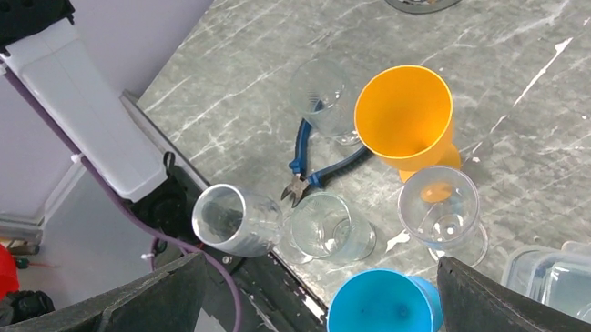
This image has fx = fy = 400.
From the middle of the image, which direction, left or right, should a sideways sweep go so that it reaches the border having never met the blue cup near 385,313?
left

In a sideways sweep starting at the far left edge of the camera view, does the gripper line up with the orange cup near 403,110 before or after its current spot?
after

